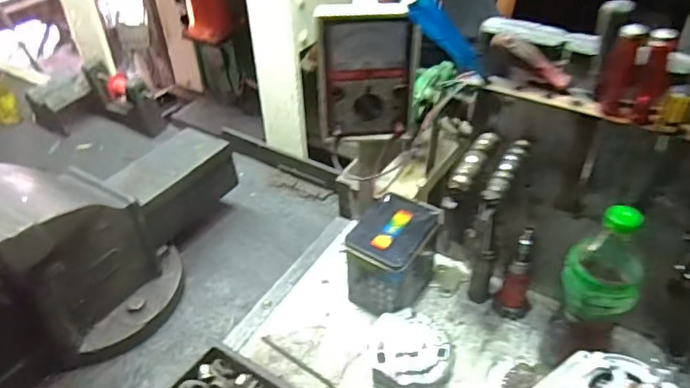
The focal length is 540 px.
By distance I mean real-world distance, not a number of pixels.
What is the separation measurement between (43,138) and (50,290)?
645 mm

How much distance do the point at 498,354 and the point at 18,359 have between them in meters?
0.636

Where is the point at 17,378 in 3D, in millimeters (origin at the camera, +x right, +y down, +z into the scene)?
(-435, 244, 729)

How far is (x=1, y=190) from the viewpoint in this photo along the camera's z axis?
2.281ft

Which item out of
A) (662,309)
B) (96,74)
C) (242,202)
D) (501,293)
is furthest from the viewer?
(96,74)

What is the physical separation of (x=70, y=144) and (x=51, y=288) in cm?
63.2

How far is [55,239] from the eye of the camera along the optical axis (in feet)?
2.180

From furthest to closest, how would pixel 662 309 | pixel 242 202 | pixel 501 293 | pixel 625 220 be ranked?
pixel 242 202
pixel 501 293
pixel 662 309
pixel 625 220

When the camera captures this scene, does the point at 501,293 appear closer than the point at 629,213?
No

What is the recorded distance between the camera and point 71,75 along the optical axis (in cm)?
125.4

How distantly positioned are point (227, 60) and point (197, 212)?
2.515 ft

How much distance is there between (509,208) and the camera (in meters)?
0.706

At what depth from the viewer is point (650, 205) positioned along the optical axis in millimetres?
598

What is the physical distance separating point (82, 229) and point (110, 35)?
2.224 meters

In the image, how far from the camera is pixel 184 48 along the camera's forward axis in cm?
173.7

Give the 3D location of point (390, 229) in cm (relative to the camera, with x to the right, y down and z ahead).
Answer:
(6.4, 4.9, 75.2)

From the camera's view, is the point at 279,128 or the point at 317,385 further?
the point at 279,128

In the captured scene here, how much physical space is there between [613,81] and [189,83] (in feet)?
4.951

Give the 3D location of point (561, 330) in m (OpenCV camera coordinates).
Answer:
(0.269, 0.169, 0.664)

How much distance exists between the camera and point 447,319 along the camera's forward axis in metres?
0.783

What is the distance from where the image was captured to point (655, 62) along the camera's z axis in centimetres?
48.3

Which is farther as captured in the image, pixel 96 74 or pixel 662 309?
pixel 96 74

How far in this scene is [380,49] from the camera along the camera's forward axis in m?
0.646
